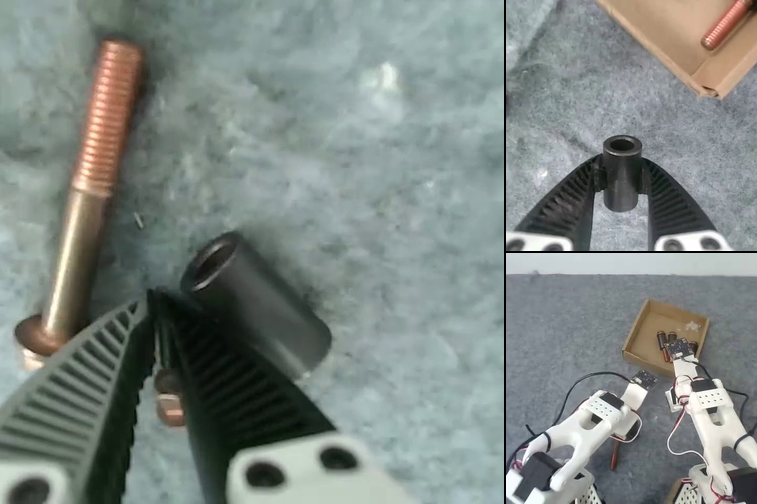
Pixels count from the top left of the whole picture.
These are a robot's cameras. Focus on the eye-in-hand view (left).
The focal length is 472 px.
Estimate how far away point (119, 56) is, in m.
0.09
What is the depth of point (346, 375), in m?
0.13
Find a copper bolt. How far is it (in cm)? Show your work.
Position in the image: (83, 205)
Opposite edges: (41, 354), (133, 45)
Apparent size = √((133 - 41)² + (354 - 45)²) = 322 px
Real size ≈ 7.1 cm
Depth = focal length × real size / apparent size = 472 × 7.1 / 322 = 10.4 cm
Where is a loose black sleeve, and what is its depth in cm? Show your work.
Position in the image: (255, 303)
Opposite edges: (198, 252), (324, 357)
Apparent size = √((324 - 198)² + (357 - 252)²) = 164 px
Real size ≈ 3.8 cm
Depth = focal length × real size / apparent size = 472 × 3.8 / 164 = 10.9 cm
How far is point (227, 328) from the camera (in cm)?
10.9
